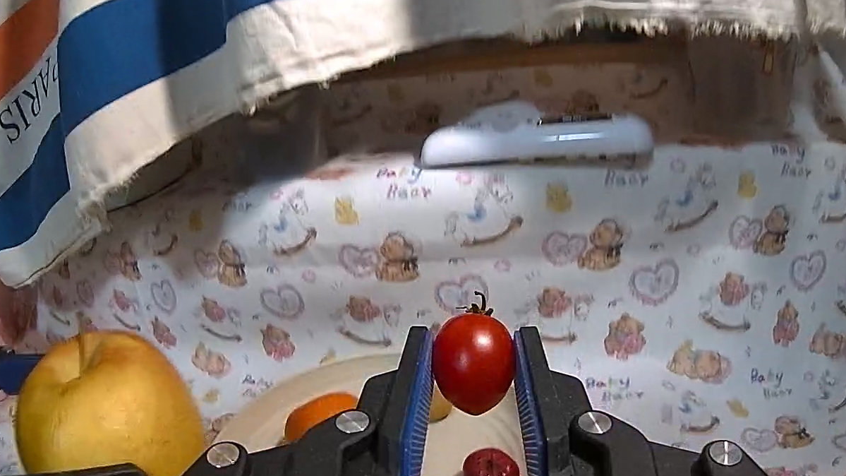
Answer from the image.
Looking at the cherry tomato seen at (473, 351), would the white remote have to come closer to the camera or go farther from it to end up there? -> Closer.
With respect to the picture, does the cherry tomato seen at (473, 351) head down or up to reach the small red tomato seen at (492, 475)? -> Down.
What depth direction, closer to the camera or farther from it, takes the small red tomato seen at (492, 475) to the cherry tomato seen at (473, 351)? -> Closer.
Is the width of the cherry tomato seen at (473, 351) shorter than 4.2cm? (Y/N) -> Y.
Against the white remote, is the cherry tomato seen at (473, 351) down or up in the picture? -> Down.
